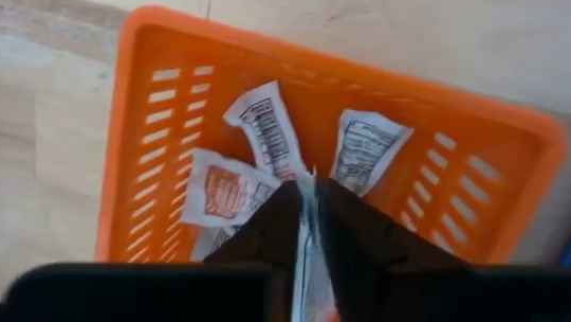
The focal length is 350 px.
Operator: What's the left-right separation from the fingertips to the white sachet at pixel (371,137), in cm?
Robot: Should be 2.8 cm right.
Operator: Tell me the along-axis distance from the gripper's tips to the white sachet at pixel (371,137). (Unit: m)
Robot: About 0.031 m along the axis.
